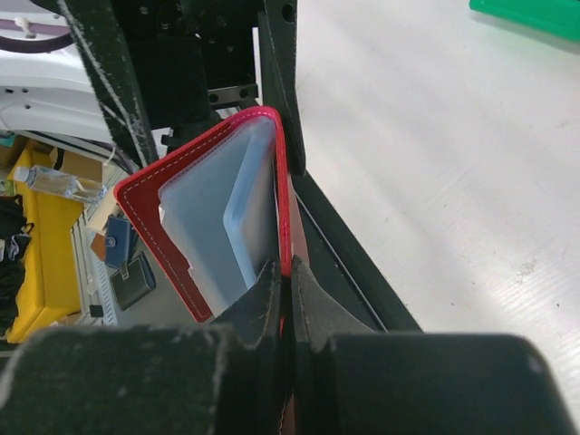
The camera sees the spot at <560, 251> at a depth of 31cm.
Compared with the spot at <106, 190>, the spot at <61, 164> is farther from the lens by 168cm.
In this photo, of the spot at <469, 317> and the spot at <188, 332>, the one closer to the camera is the spot at <188, 332>.
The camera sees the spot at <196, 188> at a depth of 13cm.
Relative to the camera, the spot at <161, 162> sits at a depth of 14cm.
